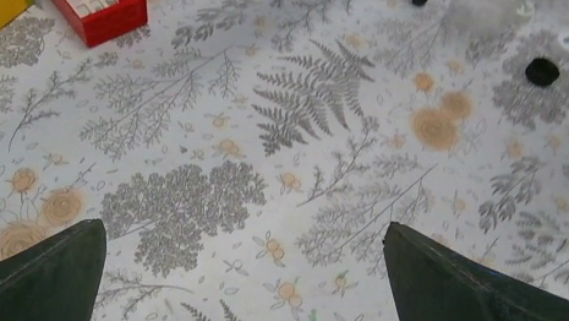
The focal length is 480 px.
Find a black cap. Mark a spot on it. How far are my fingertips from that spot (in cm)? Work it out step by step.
Where the fingertips would meet: at (245, 234), depth ≈ 14.9 cm
Black cap: at (541, 72), depth ≈ 48.8 cm
Ahead = object depth - fingertip depth = 48.8 - 14.9 = 33.9 cm
Right of the fingertips ≈ 30.1 cm
Down from the fingertips ≈ -12.4 cm
Straight-line distance = sqrt(ahead^2 + right^2 + down^2) = sqrt(33.9^2 + 30.1^2 + (-12.4)^2) = 47.0 cm
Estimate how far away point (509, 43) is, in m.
0.514
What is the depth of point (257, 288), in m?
0.356
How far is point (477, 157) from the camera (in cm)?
43.6
